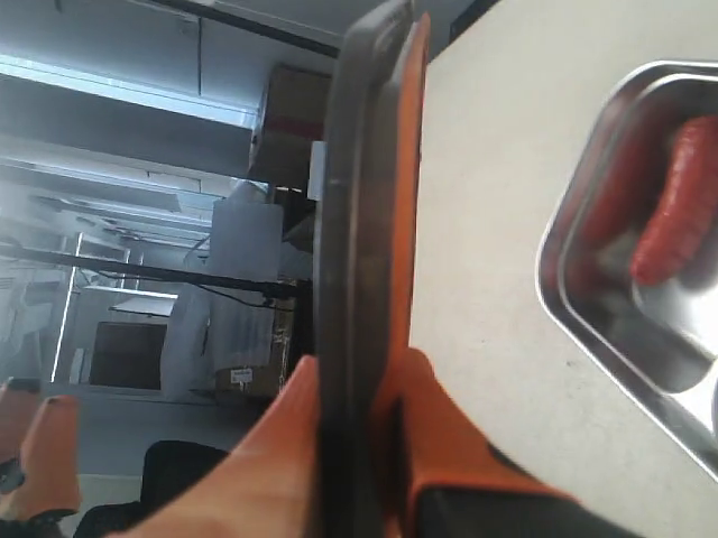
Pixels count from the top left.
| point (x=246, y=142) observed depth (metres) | 2.89 |
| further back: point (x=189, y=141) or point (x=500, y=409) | point (x=189, y=141) |
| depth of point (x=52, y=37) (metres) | 2.03 |
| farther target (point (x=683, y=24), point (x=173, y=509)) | point (x=683, y=24) |
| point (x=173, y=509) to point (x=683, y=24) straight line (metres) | 0.42 |
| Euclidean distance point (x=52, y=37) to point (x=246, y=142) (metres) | 1.03 |
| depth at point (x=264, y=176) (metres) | 2.45 |
